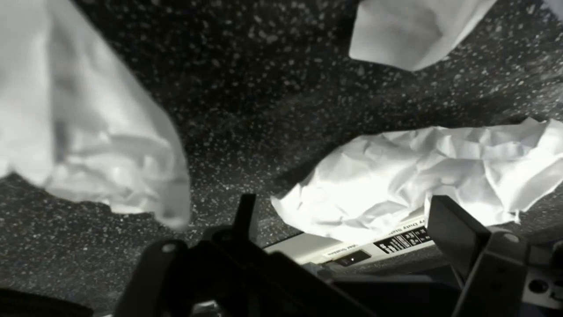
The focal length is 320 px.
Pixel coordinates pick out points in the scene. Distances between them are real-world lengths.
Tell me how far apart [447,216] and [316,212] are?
0.268 feet

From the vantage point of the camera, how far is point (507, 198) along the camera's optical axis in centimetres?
19.9

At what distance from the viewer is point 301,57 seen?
0.130 meters

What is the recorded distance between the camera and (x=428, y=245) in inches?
11.06

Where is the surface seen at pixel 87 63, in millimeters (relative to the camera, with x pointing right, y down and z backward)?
(-69, -34, -114)

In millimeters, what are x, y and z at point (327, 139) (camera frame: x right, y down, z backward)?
(25, -12, -177)

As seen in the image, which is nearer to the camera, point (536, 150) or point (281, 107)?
point (281, 107)

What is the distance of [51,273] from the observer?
268mm

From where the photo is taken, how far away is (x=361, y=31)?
111 mm

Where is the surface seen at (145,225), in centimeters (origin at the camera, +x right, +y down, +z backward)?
(-9.6, 4.6, -22.7)

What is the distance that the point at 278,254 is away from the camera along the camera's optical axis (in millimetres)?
97

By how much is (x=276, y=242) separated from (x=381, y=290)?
0.204 meters

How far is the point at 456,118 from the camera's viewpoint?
0.589ft

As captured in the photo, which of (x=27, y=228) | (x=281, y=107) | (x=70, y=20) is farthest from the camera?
(x=27, y=228)

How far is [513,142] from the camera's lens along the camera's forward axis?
0.183 metres

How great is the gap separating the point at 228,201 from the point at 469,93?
154 mm

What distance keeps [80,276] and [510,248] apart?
1.036 feet

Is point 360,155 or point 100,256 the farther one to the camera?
point 100,256

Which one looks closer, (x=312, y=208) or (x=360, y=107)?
(x=360, y=107)

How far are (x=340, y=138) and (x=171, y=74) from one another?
0.094m

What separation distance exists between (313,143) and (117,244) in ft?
0.566

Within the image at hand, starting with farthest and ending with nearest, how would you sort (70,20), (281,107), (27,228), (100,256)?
(100,256) → (27,228) → (281,107) → (70,20)

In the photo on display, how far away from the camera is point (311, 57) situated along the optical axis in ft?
0.428
